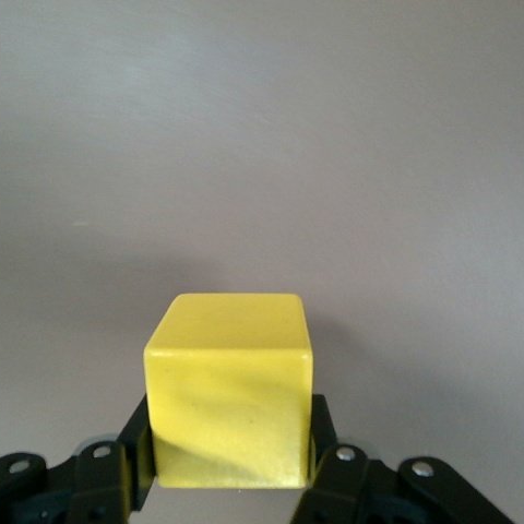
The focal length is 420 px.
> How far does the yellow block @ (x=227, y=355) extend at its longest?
Approximately 69 mm.
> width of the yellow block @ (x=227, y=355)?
Approximately 48 mm.
